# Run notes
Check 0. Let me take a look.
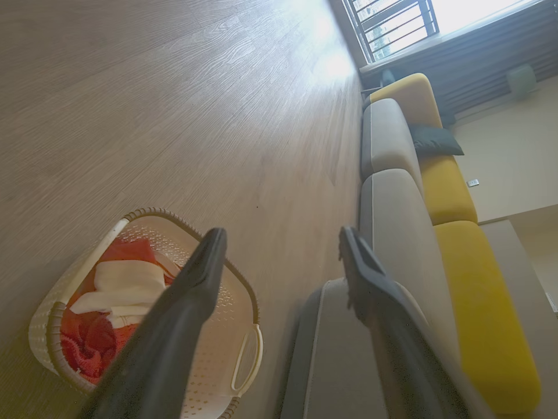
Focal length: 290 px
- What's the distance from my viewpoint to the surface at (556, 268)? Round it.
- Looks like 2.1 m.
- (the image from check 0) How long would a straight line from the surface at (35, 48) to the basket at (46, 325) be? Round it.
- Looks like 0.5 m.
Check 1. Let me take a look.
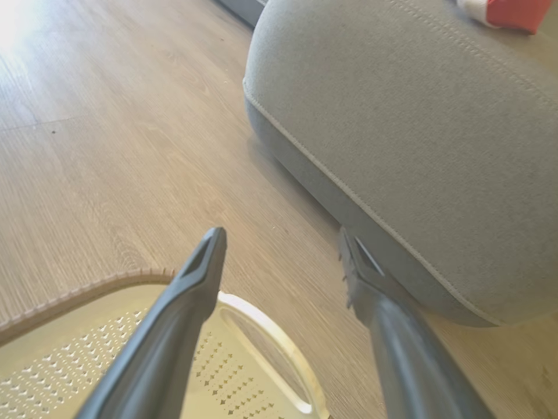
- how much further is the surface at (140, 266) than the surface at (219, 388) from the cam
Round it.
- About 0.1 m.
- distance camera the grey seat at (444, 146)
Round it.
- About 0.3 m from the camera.
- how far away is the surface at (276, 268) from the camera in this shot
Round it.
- The depth is 0.4 m.
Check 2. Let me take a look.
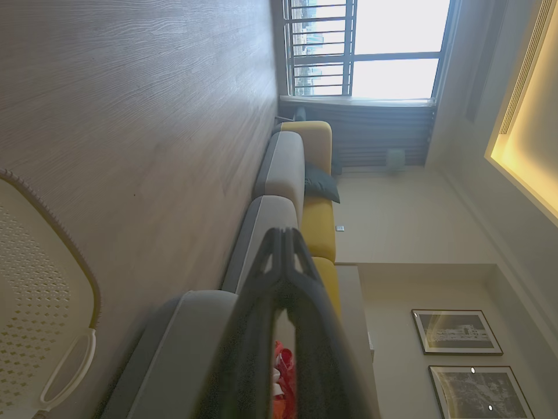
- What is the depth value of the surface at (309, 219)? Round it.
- It's roughly 2.6 m from the lens.
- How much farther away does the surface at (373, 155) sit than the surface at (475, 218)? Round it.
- Roughly 0.9 m.
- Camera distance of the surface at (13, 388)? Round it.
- The depth is 0.4 m.
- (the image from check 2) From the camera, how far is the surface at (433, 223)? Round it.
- 3.2 m, roughly.
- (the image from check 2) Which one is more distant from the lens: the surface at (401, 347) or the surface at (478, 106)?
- the surface at (478, 106)
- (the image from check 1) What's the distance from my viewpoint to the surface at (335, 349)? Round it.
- About 0.4 m.
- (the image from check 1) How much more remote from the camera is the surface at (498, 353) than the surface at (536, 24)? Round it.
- 0.2 m more distance.
